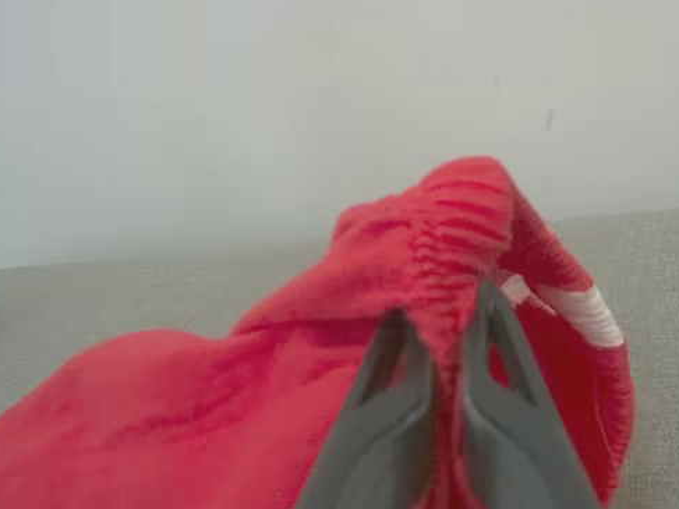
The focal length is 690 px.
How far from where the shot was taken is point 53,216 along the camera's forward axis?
2.422 ft

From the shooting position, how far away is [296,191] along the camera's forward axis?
0.602 metres

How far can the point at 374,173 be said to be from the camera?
0.561 meters

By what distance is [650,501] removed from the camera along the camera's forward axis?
204 millimetres

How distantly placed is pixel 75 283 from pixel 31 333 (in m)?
0.051

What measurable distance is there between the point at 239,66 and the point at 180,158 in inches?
4.69

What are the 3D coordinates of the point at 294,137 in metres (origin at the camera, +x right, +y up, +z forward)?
(-0.034, 0.094, 0.567)

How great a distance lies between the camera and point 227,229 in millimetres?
661

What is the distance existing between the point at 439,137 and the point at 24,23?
35.0 cm

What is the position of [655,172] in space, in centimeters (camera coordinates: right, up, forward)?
(23.2, 6.0, 46.9)

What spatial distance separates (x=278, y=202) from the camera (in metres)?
0.619

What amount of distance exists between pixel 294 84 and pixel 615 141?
0.809ft

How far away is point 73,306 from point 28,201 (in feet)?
1.096

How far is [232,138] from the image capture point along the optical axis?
592 mm

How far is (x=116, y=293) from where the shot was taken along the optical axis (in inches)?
17.41

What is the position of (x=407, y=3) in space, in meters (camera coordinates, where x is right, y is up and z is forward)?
(0.046, 0.171, 0.461)

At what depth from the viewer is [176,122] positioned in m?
0.602
